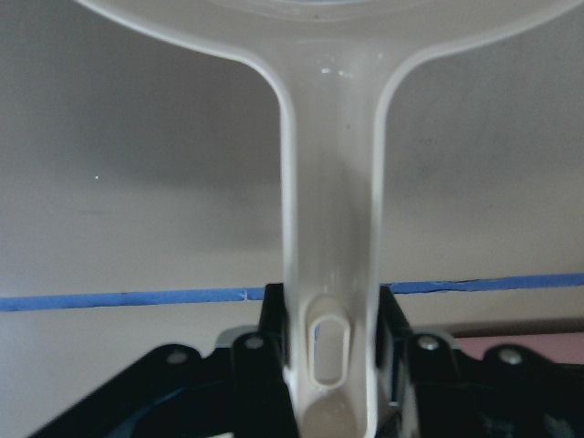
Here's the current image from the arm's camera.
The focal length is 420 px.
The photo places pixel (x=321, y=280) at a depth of 157 mm.
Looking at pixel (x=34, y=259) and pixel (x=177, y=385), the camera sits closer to pixel (x=177, y=385).
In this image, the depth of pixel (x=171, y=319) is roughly 245 mm.
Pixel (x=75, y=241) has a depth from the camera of 217 mm.
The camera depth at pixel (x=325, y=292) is 157 mm.
